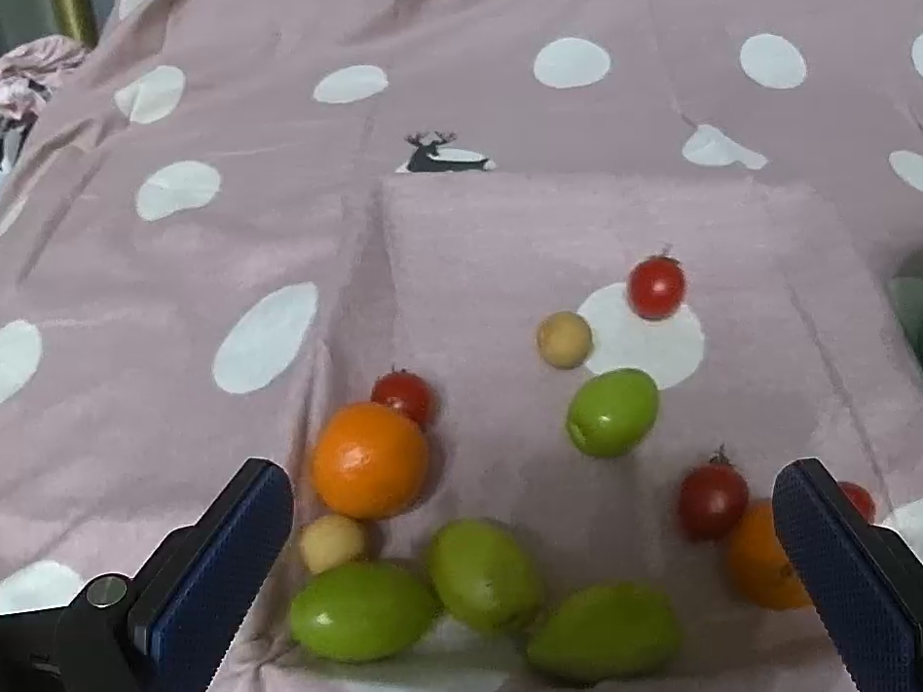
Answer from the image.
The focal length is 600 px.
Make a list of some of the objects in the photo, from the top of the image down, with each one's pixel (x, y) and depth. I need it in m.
- red cherry tomato: [656, 287]; 0.305 m
- small tan round fruit: [564, 339]; 0.277 m
- red cherry tomato: [408, 393]; 0.251 m
- green mango: [612, 412]; 0.238 m
- orange fruit: [370, 460]; 0.207 m
- red cherry tomato: [713, 497]; 0.213 m
- small tan round fruit: [331, 541]; 0.197 m
- orange fruit: [757, 568]; 0.184 m
- green mango: [484, 577]; 0.183 m
- green mango: [354, 611]; 0.166 m
- green mango: [600, 633]; 0.168 m

